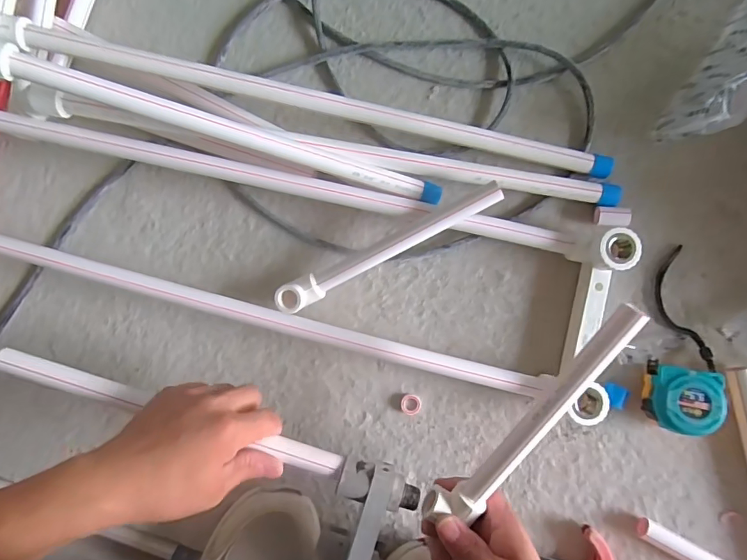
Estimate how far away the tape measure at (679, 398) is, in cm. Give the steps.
Edge pixels: (642, 399), (727, 399)
True size ≈ 8.4 cm
Size in the image = 727 - 642 = 85 px
Focal length ≈ 450 px
Distance from the camera = focal length * true size / size in the image = 450 * 8.4 / 85 = 44.5 cm
